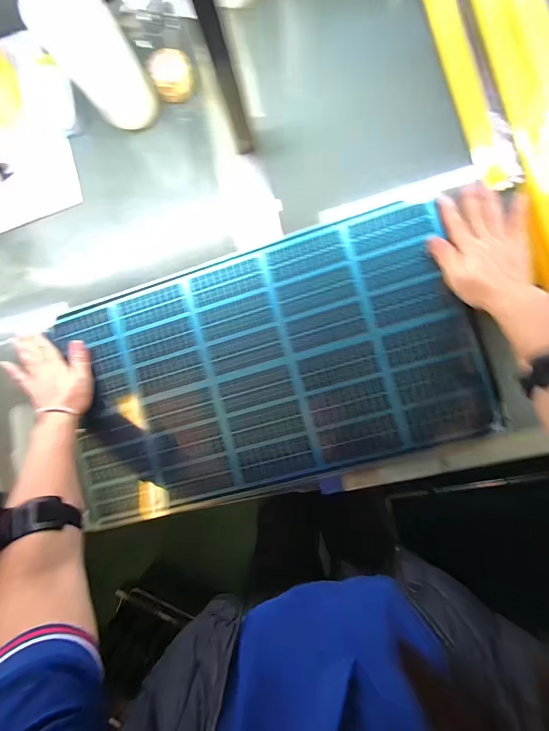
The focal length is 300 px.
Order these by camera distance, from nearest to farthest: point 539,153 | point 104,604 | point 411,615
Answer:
point 411,615
point 539,153
point 104,604

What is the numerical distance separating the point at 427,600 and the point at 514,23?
647mm

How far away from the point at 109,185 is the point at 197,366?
32.4 cm

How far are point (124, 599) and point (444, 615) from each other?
1.32m

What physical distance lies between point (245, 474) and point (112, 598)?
4.018ft

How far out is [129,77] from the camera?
0.40 m

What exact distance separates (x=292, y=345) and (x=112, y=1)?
0.52 m

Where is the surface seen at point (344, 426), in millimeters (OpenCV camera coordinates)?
(95, 83, 407)

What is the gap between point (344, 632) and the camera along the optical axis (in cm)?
21.9

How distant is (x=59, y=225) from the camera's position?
1.594ft

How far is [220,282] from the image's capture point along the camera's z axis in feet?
1.42

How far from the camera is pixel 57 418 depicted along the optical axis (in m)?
0.41

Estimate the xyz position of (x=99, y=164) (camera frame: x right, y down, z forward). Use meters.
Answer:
(-0.270, -0.310, 0.465)

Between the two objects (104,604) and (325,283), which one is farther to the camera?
(104,604)

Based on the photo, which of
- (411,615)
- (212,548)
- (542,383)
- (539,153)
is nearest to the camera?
(411,615)

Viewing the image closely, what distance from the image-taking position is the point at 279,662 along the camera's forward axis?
0.21 m

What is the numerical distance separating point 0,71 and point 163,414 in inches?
22.03

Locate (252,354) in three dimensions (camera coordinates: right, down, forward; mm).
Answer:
(-31, -16, 429)

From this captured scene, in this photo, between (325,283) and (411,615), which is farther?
(325,283)

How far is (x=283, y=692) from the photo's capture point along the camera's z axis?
0.18 m

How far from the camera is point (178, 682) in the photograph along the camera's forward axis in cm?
21.1

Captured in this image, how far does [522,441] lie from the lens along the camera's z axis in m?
0.38

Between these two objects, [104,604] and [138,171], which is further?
[104,604]
